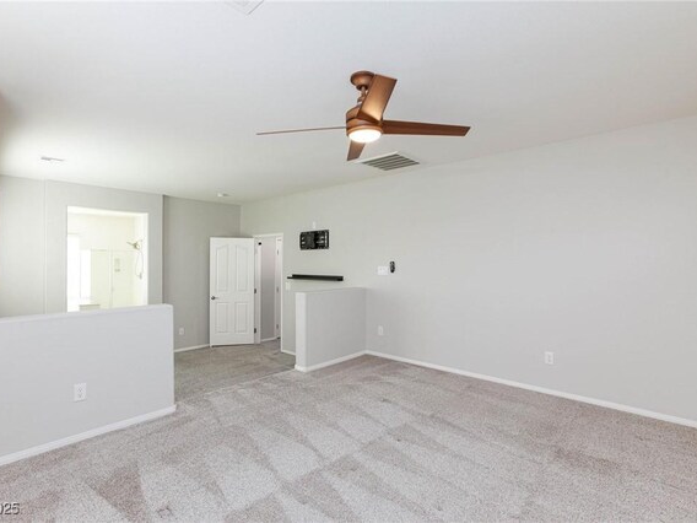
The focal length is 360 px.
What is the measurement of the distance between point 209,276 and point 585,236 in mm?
5789

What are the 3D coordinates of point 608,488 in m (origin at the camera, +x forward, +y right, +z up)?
(2.28, 1.61, -1.41)

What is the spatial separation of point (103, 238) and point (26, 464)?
5139 mm

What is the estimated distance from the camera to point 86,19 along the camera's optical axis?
1791mm

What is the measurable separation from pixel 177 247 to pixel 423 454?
5.33 m

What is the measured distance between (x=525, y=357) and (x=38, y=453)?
4426mm

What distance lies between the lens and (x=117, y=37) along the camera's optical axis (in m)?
1.94

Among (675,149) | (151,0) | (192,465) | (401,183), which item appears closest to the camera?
(151,0)

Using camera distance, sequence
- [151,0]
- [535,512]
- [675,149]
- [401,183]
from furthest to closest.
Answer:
[401,183]
[675,149]
[535,512]
[151,0]

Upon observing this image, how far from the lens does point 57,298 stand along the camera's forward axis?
4.96m

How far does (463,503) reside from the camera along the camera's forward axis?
2113 mm

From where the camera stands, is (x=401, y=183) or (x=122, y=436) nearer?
(x=122, y=436)

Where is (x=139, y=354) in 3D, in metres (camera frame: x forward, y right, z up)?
(3.17, -1.85, -0.82)

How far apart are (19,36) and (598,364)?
500cm

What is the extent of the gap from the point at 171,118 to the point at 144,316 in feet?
5.67

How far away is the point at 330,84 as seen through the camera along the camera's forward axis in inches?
96.6

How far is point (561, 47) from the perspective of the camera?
2.10 m

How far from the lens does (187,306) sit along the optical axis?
6.36 metres

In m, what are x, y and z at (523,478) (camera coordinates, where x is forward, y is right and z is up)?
(2.37, 1.13, -1.40)

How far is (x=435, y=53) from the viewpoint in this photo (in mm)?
2130

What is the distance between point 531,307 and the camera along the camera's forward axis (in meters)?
3.94

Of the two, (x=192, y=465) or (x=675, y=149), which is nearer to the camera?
(x=192, y=465)
